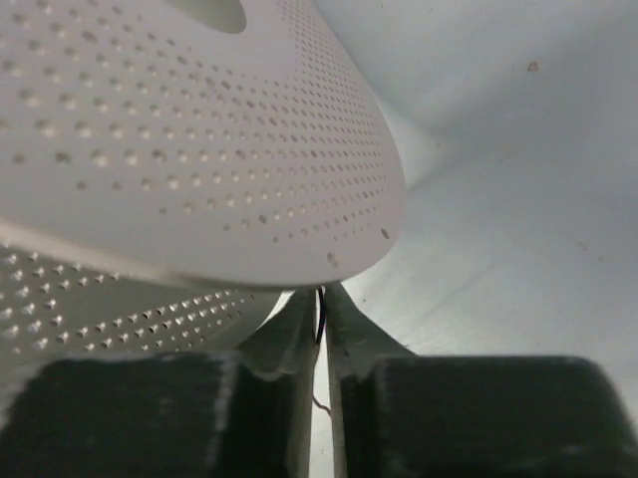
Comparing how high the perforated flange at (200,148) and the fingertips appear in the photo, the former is higher.
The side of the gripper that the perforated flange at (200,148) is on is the left.
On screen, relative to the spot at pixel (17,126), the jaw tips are lower.
